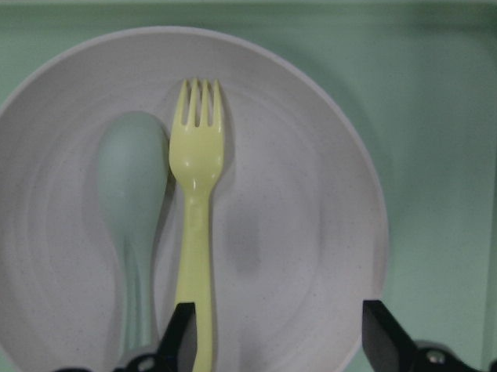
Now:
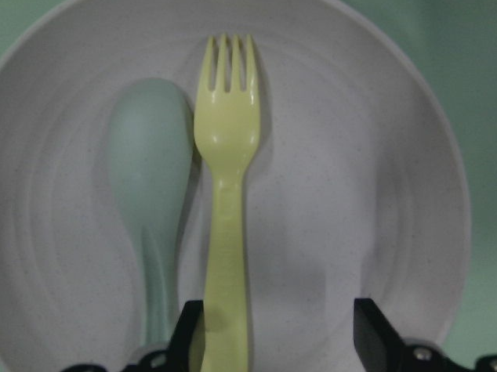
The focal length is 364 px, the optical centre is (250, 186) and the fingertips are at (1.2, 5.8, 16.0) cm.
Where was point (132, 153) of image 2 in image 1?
[117, 174]
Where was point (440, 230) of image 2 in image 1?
[367, 242]
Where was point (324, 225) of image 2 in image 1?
[277, 236]
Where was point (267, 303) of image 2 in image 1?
[229, 300]
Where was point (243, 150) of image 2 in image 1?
[210, 173]
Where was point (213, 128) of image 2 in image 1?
[185, 155]
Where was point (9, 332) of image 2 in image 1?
[8, 323]
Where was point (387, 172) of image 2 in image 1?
[328, 194]
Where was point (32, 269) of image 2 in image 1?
[28, 270]
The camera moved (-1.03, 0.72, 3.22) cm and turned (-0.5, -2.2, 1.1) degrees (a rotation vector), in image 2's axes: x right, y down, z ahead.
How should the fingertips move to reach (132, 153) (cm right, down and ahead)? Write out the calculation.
In image 1: (117, 174)
Lens distortion: small
Corrected for the turn = (117, 174) rotated by (0.5, 2.2, -1.1) degrees = (132, 173)
Parallax in y = 173 − 153 = 20 px
Pixels from centre = 173 − 186 = -13 px
Depth = (focal length × move down − pixels from centre × move ahead) / parallax = (364 × 0.72 − (-13) × 3.22) / 20 = (262.08 − (-41.86)) / 20 = 303.94 / 20 = 15.2 cm
Right of the camera = (x − centre x) × depth / focal length = (132 − 250) × 15.2 / 364 = -4.9 cm
Down from the camera = (y − centre y) × depth / focal length = (153 − 186) × 15.2 / 364 = -1.4 cm
From the fingertips = (right, down, depth) − fingertips = (-4.9, -1.4, 15.2) − (1.2, 5.8, 16.0) = (-6.1, -7.2, -0.8) cm
Would closing now pinch that exact spot? no
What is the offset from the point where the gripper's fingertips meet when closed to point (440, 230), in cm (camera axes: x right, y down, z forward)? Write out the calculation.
In image 1: (367, 242)
Lens distortion: small
Corrected for the turn = (367, 242) rotated by (0.5, 2.2, -1.1) degrees = (384, 237)
Parallax in x = 384 − 440 = -56 px
Pixels from centre = 384 − 250 = 134 px
Depth = (focal length × move right − pixels from centre × move ahead) / parallax = (364 × (-1.03) − 134 × 3.22) / (-56) = (-374.92 − 431.48) / (-56) = -806.4 / (-56) = 14.4 cm
Right of the camera = (x − centre x) × depth / focal length = (440 − 250) × 14.4 / 364 = 7.5 cm
Down from the camera = (y − centre y) × depth / focal length = (230 − 186) × 14.4 / 364 = 1.7 cm
From the fingertips = (right, down, depth) − fingertips = (7.5, 1.7, 14.4) − (1.2, 5.8, 16.0) = (6.3, -4.1, -1.6) cm
Would closing now pinch that exact spot? no
